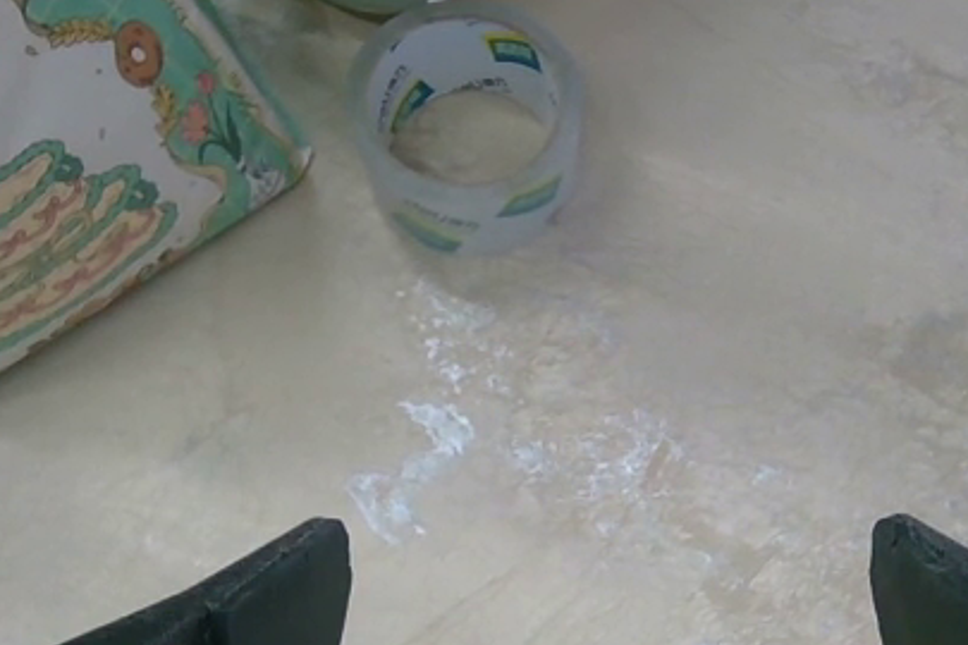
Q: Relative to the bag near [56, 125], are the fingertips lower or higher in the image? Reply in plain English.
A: In the image, the fingertips appear lower than the bag near [56, 125].
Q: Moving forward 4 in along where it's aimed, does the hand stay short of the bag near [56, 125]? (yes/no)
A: Yes
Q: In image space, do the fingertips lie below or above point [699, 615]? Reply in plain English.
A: The fingertips appear above point [699, 615] in the image.
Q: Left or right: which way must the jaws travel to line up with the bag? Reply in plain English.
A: Left.
